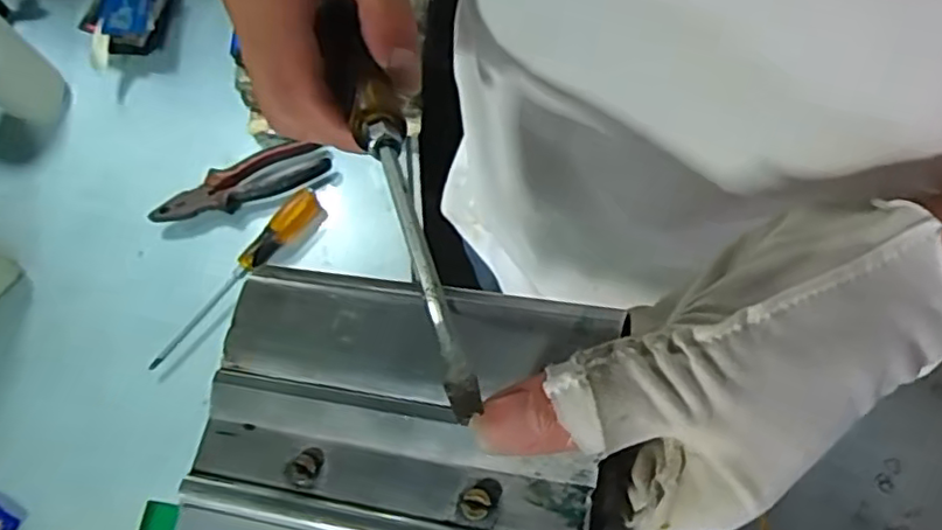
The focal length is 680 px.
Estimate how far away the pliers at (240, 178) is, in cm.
74.5
